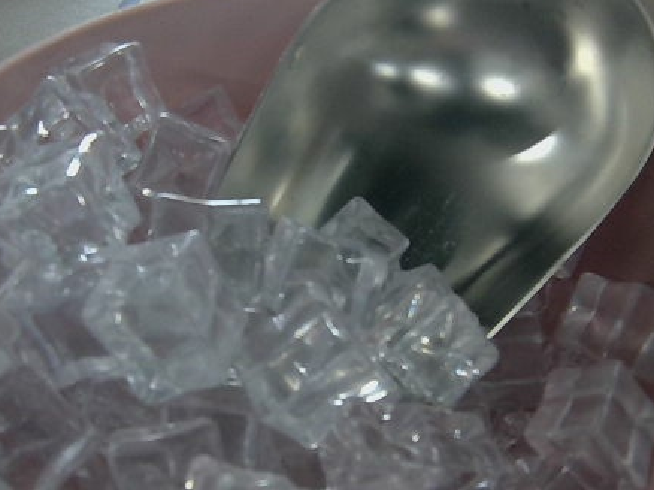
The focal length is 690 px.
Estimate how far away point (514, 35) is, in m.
0.19
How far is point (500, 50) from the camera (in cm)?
18.9
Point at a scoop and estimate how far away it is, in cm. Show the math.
Position in the image: (474, 85)
Edge pixels: (305, 24), (624, 190)
Span in the image = √((624 − 305)² + (190 − 24)²) = 360 px
True span ≈ 9.7 cm
Depth = focal length × true span / span in the image = 690 × 9.7 / 360 = 18.6 cm
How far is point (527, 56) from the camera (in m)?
0.19
